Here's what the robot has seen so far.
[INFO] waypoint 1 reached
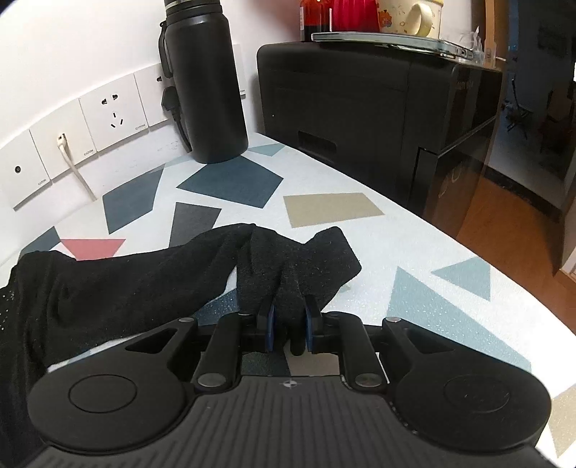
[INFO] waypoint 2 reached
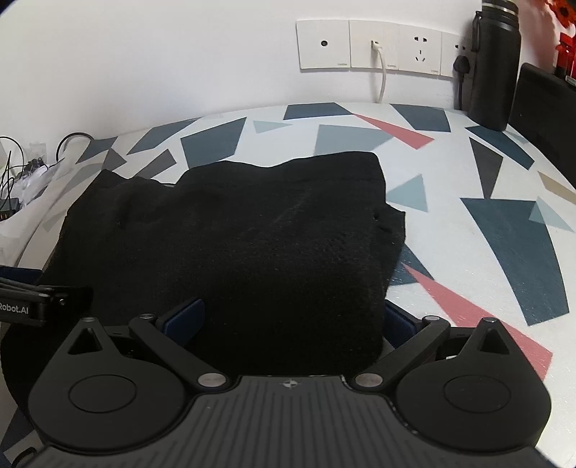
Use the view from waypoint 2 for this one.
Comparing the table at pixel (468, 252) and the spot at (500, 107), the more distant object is the spot at (500, 107).
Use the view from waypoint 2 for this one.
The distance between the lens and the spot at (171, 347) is 7.0 cm.
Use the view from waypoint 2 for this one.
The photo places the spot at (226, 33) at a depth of 32.4 cm.
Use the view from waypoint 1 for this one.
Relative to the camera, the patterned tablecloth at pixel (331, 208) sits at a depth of 23.5 cm.
